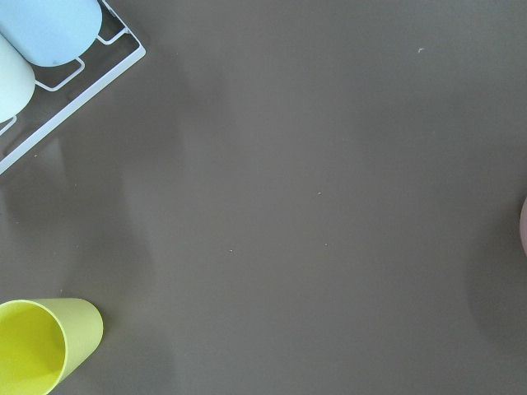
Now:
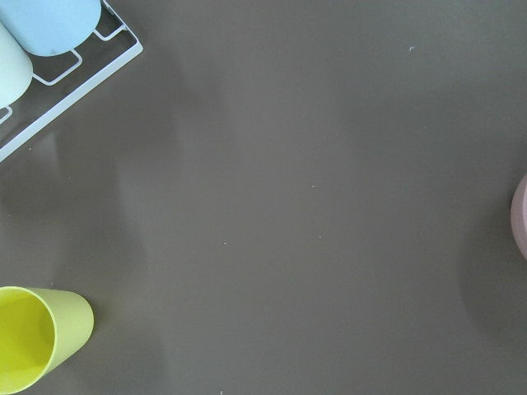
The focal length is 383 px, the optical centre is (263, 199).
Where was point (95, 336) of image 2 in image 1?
[106, 341]
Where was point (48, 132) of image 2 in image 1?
[52, 138]
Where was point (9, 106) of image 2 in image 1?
[15, 115]
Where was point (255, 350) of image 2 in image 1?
[262, 355]
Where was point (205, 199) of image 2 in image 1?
[211, 206]
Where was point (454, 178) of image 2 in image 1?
[462, 184]
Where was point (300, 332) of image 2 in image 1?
[306, 339]
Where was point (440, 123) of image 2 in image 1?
[449, 127]
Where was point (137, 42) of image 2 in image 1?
[139, 45]
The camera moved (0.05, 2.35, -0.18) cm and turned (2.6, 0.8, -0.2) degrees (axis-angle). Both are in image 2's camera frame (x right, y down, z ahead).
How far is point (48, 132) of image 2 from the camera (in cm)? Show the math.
Same point in image 1: (52, 138)
Lens distortion: small
Corrected for the turn = (52, 138) rotated by (-2.6, -0.8, 0.2) degrees = (47, 155)
Parallax in y = 155 - 132 = 23 px
Pixels from centre = 155 - 199 = -44 px
Depth = (focal length * move down - pixels from centre * move ahead) / parallax = (383 * 2.35 - (-44) * (-0.18)) / 23 = (900.05 - 7.92) / 23 = 892.13 / 23 = 38.8 cm
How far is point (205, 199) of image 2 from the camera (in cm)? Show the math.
Same point in image 1: (211, 206)
Lens distortion: small
Corrected for the turn = (211, 206) rotated by (-2.6, -0.8, 0.2) degrees = (205, 223)
Parallax in y = 223 - 199 = 24 px
Pixels from centre = 223 - 199 = 24 px
Depth = (focal length * move down - pixels from centre * move ahead) / parallax = (383 * 2.35 - 24 * (-0.18)) / 24 = (900.05 - (-4.32)) / 24 = 904.37 / 24 = 37.7 cm
